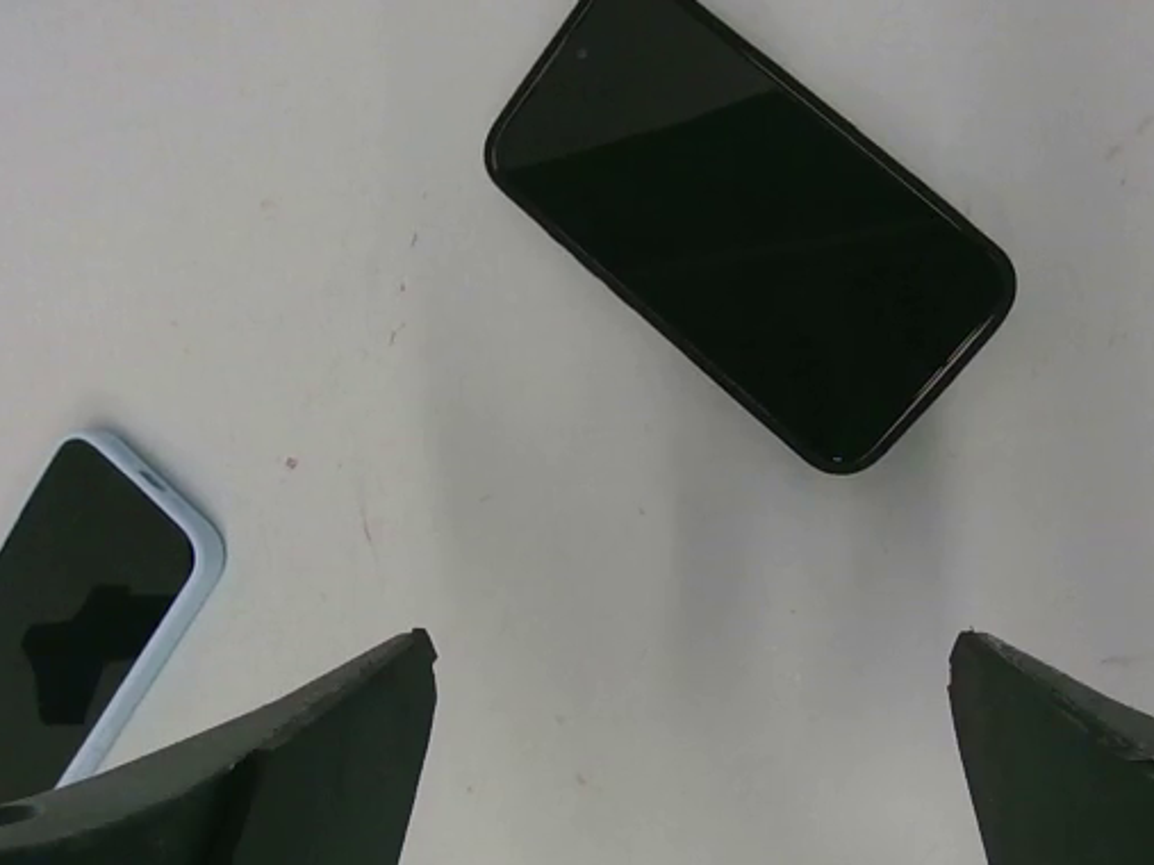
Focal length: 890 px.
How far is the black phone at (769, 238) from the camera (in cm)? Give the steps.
Physical size ≈ 15.7 cm
Edges: (549, 47), (942, 388)
Size in pixels = √((942 - 549)² + (388 - 47)²) = 520 px
Distance from the camera = focal length · physical size / size in pixels = 890 · 15.7 / 520 = 26.9 cm
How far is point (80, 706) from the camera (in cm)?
32.7
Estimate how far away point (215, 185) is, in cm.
30.8
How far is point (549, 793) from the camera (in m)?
0.29
